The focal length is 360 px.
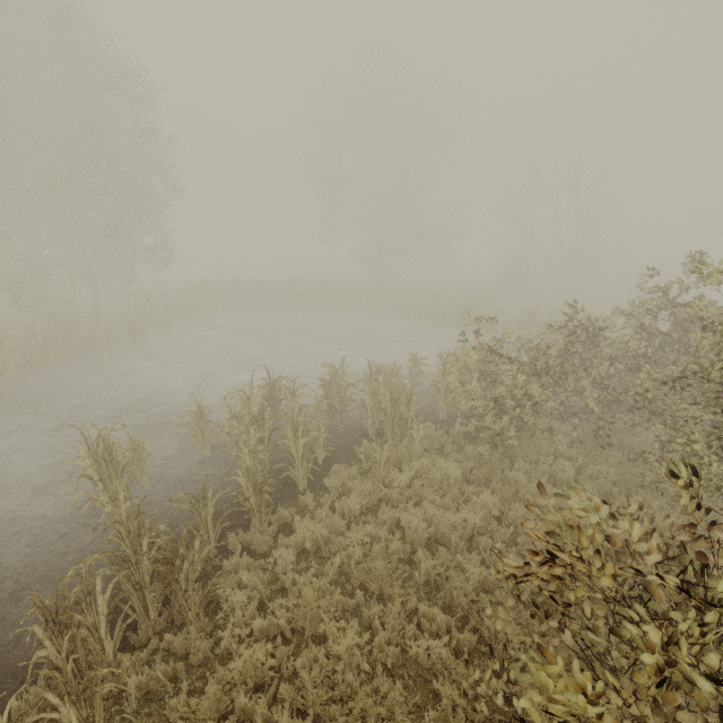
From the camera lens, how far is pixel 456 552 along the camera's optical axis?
20.8 ft

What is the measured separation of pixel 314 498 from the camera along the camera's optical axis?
759 cm

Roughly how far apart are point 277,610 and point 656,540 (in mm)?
4576

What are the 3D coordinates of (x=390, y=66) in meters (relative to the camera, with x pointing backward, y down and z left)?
(-26.88, -21.96, -2.14)

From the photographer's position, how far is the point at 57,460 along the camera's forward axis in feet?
29.2

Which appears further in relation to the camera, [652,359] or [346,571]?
[652,359]

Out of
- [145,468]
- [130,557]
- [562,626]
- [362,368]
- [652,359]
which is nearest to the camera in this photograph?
[562,626]

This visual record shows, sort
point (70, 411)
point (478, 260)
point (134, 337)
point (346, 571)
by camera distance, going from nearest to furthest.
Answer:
point (346, 571) → point (70, 411) → point (134, 337) → point (478, 260)

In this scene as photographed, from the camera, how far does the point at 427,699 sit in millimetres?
4355

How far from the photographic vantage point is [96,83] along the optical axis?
17109 mm

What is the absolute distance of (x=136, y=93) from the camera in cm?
1855

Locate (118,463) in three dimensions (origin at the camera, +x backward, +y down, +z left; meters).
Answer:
(-6.88, 1.95, 4.64)

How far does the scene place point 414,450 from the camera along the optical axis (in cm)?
845

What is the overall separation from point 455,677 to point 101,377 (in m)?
15.0

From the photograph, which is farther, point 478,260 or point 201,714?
point 478,260

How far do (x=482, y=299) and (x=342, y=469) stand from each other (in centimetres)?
1487

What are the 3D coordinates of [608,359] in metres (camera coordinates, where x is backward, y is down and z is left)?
(-8.95, -0.04, -6.11)

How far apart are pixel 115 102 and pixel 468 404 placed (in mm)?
21963

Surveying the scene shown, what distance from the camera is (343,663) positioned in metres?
4.71

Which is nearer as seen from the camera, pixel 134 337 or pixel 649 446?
pixel 649 446

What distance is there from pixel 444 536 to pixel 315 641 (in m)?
2.71

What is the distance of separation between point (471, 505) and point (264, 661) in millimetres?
4165

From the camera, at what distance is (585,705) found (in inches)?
96.8
